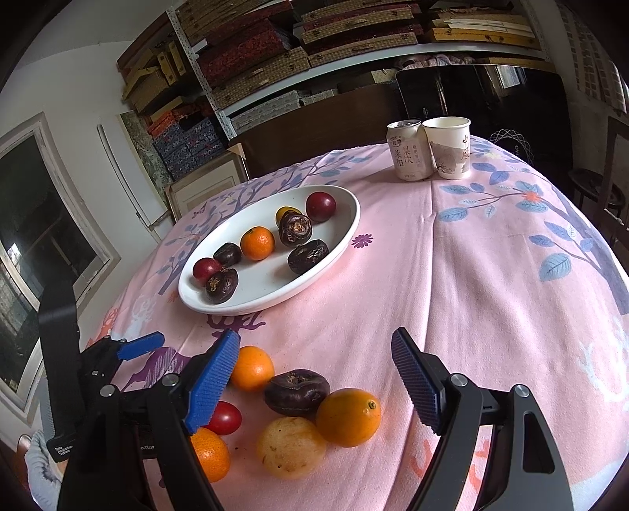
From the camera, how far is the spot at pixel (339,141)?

1.057m.

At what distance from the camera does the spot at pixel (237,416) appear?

0.153m.

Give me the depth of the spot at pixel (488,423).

0.056m.

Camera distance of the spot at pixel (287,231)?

0.283m.

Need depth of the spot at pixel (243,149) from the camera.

1.168m.

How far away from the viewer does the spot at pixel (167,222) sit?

1.427m.

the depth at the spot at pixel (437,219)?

0.246m.

